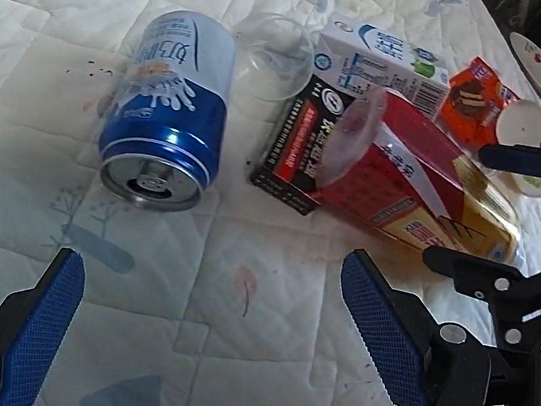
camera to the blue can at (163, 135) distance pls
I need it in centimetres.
17.9 centimetres
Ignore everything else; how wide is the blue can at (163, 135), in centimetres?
6.0 centimetres
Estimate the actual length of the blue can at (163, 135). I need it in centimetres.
11.8 centimetres
